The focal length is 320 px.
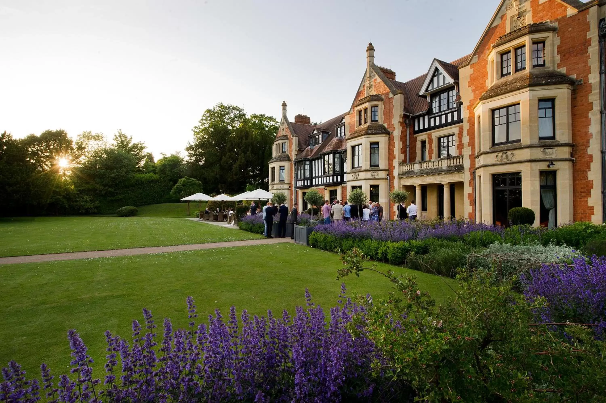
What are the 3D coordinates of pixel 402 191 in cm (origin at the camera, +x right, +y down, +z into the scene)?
(667, -64, 2159)

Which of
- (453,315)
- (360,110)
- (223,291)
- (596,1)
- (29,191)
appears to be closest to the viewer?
(453,315)

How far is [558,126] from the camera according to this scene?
1455cm

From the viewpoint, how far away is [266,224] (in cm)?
1784

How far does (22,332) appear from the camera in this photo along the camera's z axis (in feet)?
15.4

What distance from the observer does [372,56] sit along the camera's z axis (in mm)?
27375

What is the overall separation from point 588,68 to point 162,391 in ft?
63.3

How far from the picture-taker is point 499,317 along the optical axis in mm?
2334

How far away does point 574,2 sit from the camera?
14.6 m

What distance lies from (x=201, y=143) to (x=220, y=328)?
5061 centimetres

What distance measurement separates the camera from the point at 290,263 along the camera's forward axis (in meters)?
9.92

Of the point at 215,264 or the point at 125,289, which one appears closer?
the point at 125,289

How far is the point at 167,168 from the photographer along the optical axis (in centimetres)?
5656

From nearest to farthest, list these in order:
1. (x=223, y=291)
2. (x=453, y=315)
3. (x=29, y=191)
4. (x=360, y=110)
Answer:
(x=453, y=315) < (x=223, y=291) < (x=360, y=110) < (x=29, y=191)

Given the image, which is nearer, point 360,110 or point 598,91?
point 598,91

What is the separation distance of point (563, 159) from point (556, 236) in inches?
259

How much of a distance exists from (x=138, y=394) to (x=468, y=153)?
2073 centimetres

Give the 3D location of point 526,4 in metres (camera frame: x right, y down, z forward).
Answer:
(11.10, -9.80, 16.03)

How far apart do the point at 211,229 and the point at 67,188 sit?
32.5m

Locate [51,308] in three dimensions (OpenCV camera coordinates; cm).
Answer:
(-451, 192, 579)

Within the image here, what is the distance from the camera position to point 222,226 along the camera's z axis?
81.9ft

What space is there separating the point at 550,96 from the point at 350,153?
15133mm
